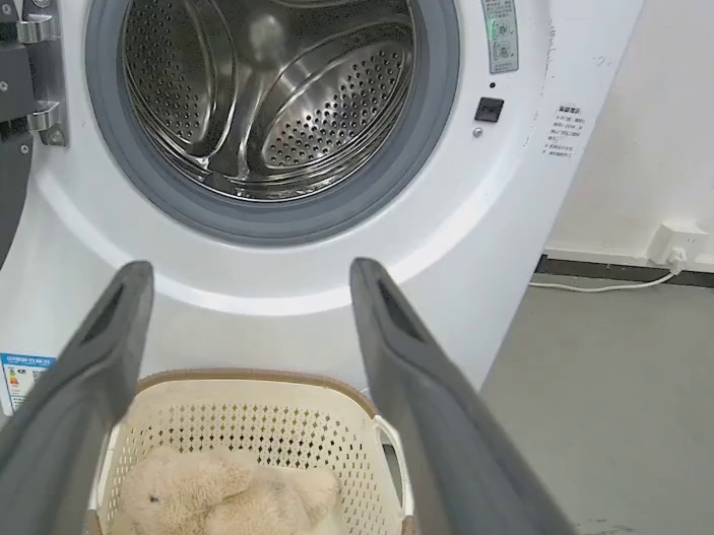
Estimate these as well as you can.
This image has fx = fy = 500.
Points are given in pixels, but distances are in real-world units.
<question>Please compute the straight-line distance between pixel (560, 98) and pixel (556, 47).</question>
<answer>46 mm</answer>
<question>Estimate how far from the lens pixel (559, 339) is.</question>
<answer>1064 mm</answer>
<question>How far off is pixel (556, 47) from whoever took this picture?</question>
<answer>447 mm</answer>
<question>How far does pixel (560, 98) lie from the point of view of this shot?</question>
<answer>472 mm</answer>
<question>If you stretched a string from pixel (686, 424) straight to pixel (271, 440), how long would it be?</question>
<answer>705 mm</answer>
